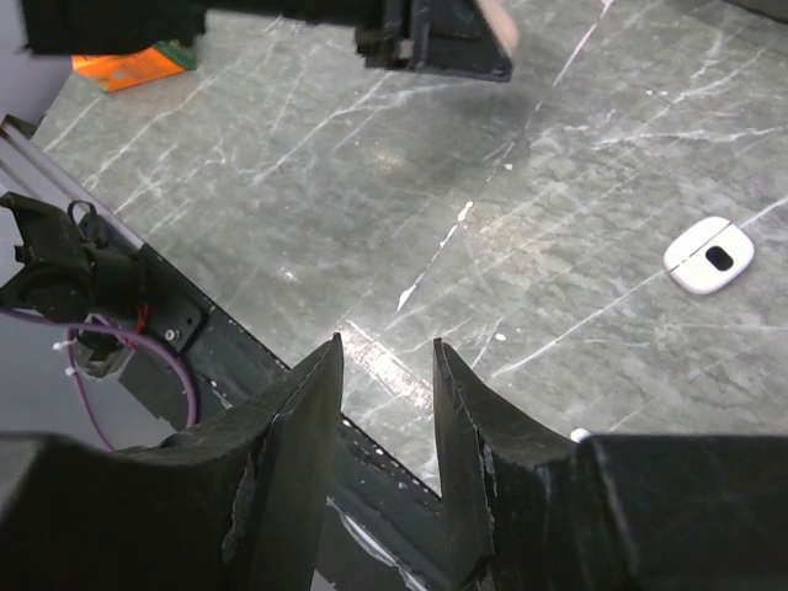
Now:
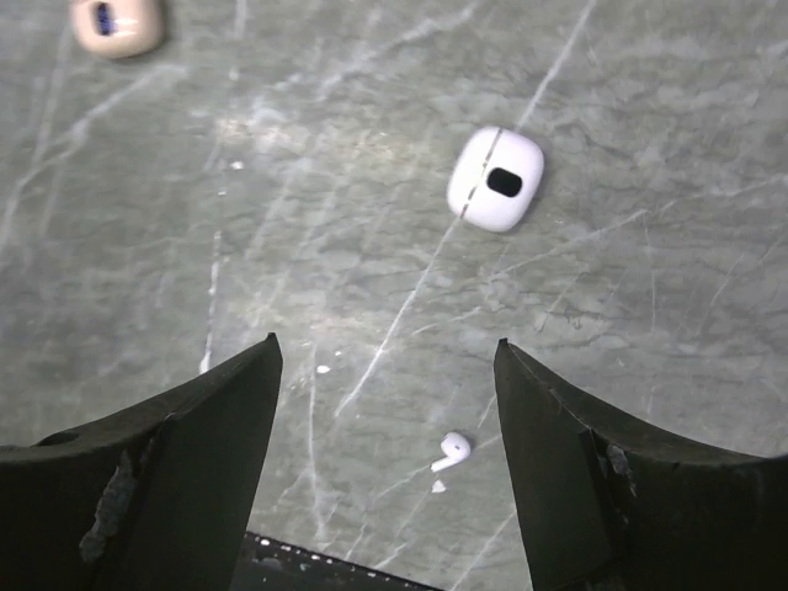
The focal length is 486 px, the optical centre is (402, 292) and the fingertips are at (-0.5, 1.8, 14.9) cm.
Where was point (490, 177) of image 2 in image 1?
[709, 250]
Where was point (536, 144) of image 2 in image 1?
[752, 243]
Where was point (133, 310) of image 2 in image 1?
[371, 232]
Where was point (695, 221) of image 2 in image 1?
out of view
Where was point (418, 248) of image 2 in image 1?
[620, 280]
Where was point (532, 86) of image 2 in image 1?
[761, 205]
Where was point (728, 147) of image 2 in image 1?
out of view
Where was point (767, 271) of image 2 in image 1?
out of view
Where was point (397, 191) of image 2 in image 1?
[622, 234]
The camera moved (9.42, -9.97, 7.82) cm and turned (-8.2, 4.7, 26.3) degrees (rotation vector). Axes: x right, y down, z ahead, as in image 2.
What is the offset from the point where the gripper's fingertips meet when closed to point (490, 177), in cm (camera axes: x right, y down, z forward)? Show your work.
Match in image 1: (709, 250)
Lens distortion: small
With the camera's turn undone = (709, 250) rotated by (8.2, -4.7, -26.3) degrees = (604, 60)
Disparity in y = 60 − 177 = -117 px
Pixels from centre = 60 − 292 = -232 px
Depth = (focal length × move down − pixels from centre × move ahead) / disparity = (486 × (-9.97) − (-232) × 7.82) / (-117) = (-4845.42 − (-1814.24)) / (-117) = -3031.18 / (-117) = 25.9 cm
Right of the camera = (x − centre x) × depth / focal length = (490 − 402) × 25.9 / 486 = 4.7 cm
Down from the camera = (y − centre y) × depth / focal length = (177 − 292) × 25.9 / 486 = -6.1 cm
From the fingertips = (right, down, depth) − fingertips = (4.7, -6.1, 25.9) − (-0.5, 1.8, 14.9) = (5.2, -7.9, 11.0) cm
Between the fingers? no
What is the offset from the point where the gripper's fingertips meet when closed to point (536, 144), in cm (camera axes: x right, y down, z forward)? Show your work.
Match in image 1: (752, 243)
Lens distortion: small
With the camera's turn undone = (752, 243) rotated by (8.2, -4.7, -26.3) degrees = (638, 35)
Disparity in y = 35 − 144 = -109 px
Pixels from centre = 35 − 292 = -257 px
Depth = (focal length × move down − pixels from centre × move ahead) / disparity = (486 × (-9.97) − (-257) × 7.82) / (-109) = (-4845.42 − (-2009.74)) / (-109) = -2835.68 / (-109) = 26.0 cm
Right of the camera = (x − centre x) × depth / focal length = (536 − 402) × 26.0 / 486 = 7.2 cm
Down from the camera = (y − centre y) × depth / focal length = (144 − 292) × 26.0 / 486 = -7.9 cm
From the fingertips = (right, down, depth) − fingertips = (7.2, -7.9, 26.0) − (-0.5, 1.8, 14.9) = (7.7, -9.7, 11.1) cm
Between the fingers? no
